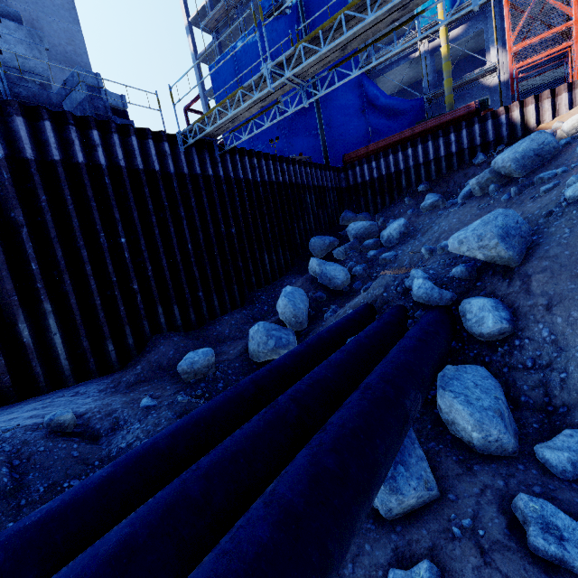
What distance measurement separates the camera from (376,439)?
2.57m

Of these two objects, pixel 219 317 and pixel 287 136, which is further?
pixel 287 136

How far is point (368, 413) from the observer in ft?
9.17

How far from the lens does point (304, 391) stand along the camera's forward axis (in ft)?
11.2

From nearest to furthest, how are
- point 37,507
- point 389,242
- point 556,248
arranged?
point 37,507 < point 556,248 < point 389,242

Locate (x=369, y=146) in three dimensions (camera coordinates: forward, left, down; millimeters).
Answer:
(16719, -4676, -8229)

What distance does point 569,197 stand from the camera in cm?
560

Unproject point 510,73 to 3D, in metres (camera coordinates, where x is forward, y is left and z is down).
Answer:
(15.90, -12.20, -11.85)

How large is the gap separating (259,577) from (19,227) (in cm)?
802

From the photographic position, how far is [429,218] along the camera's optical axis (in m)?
12.0

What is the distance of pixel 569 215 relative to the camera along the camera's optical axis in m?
5.43

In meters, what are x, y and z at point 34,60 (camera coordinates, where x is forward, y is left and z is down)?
(7.26, 6.39, -5.75)

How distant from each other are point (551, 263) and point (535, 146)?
6.42 meters

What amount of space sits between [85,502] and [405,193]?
56.6ft

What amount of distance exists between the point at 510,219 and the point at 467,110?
11372 mm

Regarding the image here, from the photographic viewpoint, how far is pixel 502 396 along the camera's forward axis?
3752mm

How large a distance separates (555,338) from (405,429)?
3.12m

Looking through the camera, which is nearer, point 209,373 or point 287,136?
point 209,373

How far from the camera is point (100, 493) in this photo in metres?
2.44

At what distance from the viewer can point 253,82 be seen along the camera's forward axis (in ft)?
23.5

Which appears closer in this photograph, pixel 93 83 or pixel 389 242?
pixel 93 83

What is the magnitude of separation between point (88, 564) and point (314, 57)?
8070mm

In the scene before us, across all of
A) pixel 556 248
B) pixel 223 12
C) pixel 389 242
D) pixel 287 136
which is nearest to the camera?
pixel 556 248
